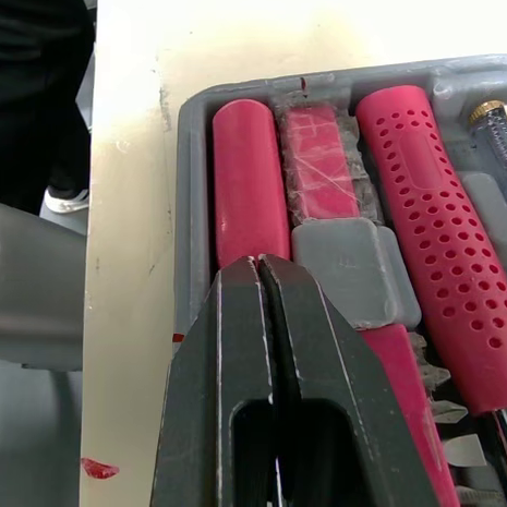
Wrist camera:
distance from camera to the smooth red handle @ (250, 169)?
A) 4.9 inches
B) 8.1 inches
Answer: A
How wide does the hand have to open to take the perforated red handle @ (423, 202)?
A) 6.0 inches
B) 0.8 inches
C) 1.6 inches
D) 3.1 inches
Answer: B
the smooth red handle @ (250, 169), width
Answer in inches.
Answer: 0.8 inches
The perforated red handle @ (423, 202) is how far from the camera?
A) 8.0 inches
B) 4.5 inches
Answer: B
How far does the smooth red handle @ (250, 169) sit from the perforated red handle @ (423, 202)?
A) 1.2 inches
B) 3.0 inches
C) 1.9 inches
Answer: C
